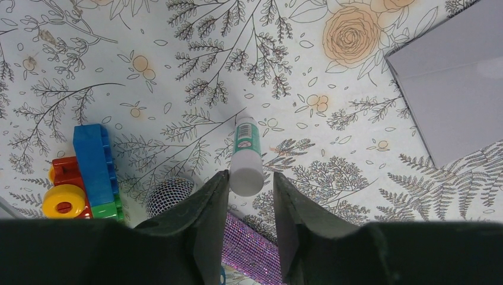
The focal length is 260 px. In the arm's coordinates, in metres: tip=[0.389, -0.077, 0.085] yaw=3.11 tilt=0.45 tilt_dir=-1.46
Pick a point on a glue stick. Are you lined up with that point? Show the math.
Glue stick: at (247, 169)
Where the gripper would land: (248, 177)
Offset right in the picture ~ -0.001 m
Offset up in the picture ~ 0.008 m
Picture right, in the arm's axes = (cos(yaw), sin(yaw)) = (cos(3.11), sin(3.11)) = (-1.000, 0.032)
Picture up, in the arm's axes = (-sin(yaw), cos(yaw)) = (-0.032, -1.000)
Move = offset right * picture right + offset up * picture up = -0.001 * (-1.000, 0.032) + 0.008 * (-0.032, -1.000) = (0.001, -0.008) m
New position = tip + move = (0.389, -0.077) + (0.001, -0.008) = (0.390, -0.085) m
Distance to move = sqrt(0.001**2 + (-0.008)**2) = 0.008 m
Lined up (within 0.02 m)? 0.008 < 0.02, so yes
